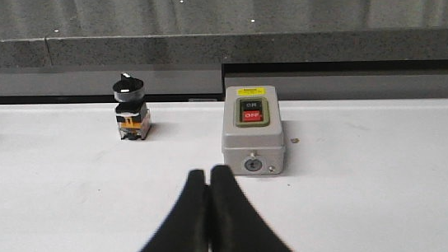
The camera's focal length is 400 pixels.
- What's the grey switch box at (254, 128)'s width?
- I'd say 0.057 m.
